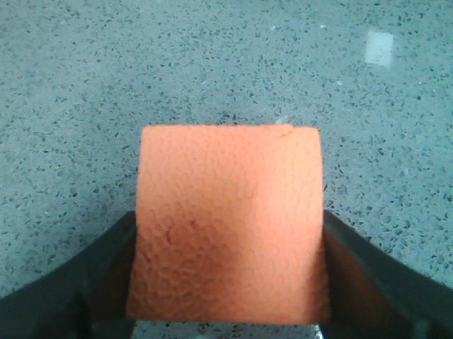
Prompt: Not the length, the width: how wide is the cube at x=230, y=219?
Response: 5.5cm.

